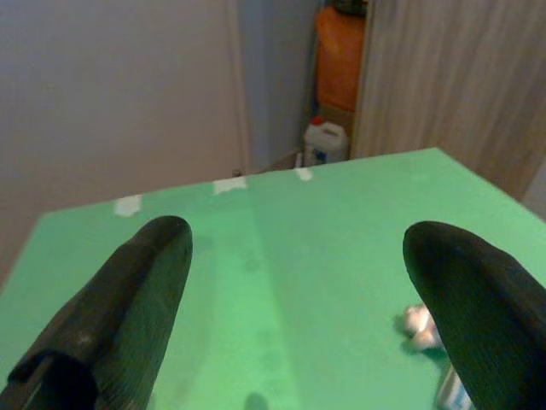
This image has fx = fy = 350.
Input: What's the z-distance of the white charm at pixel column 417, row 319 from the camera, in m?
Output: It's 0.276 metres away.
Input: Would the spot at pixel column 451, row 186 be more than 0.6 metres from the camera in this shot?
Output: No
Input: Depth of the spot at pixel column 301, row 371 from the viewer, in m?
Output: Around 0.270 metres.
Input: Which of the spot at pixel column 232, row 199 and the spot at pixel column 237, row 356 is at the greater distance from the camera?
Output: The farther one is the spot at pixel column 232, row 199.
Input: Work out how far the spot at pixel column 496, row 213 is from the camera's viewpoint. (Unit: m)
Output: About 0.428 metres from the camera.
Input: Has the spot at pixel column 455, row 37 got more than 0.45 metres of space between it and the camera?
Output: Yes
